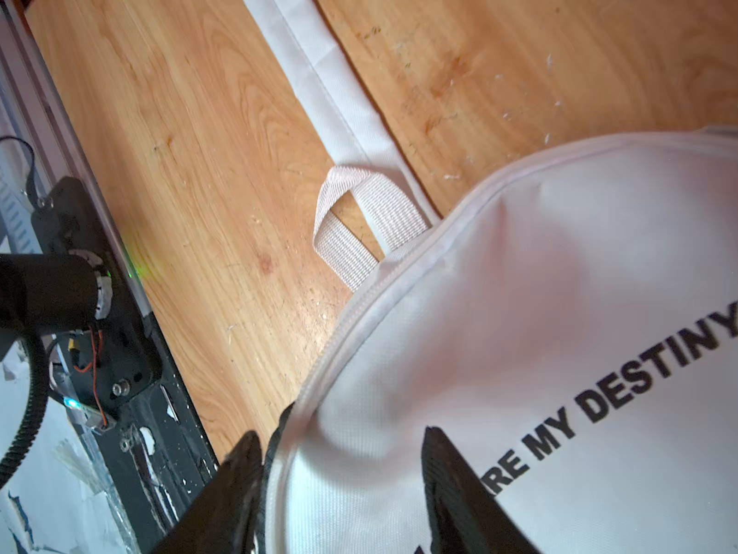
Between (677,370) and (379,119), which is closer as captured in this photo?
(677,370)

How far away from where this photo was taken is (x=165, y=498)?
25.9cm

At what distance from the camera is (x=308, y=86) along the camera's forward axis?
0.21m

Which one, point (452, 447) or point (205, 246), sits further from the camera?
point (205, 246)

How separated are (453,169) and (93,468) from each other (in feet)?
1.31

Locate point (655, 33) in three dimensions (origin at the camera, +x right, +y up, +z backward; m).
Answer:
(0.143, 0.115, -0.167)

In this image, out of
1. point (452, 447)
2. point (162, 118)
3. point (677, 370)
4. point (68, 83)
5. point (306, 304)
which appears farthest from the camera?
point (68, 83)

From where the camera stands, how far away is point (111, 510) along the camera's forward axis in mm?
275

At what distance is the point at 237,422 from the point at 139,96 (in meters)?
0.27

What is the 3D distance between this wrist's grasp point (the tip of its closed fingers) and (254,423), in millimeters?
171

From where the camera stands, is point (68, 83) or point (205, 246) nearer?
point (205, 246)

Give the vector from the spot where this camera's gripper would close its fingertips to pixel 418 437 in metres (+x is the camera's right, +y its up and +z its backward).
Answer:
(0.031, -0.020, -0.049)

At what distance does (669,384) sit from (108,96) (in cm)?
42.4

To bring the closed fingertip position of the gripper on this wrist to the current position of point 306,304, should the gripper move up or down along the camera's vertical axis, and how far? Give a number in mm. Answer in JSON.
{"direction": "up", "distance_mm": 30}

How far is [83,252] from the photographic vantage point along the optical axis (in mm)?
256

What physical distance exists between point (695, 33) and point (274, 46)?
0.24 metres

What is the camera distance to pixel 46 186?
0.28 metres

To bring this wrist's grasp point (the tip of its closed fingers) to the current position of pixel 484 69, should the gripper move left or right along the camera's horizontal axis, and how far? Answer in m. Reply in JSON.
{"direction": "right", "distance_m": 0.076}

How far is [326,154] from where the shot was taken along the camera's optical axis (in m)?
0.21

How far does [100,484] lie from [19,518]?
146 mm

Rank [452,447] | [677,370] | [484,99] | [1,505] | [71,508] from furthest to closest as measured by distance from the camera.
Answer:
[1,505]
[71,508]
[484,99]
[677,370]
[452,447]

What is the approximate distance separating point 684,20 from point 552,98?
0.06 metres

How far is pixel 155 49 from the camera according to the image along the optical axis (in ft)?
0.79

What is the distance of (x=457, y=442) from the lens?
0.476ft

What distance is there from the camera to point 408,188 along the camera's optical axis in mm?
194

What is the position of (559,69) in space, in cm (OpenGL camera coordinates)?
(10.3, 10.7, -17.6)

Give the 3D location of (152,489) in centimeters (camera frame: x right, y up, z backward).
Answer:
(-19.2, -17.5, -26.2)
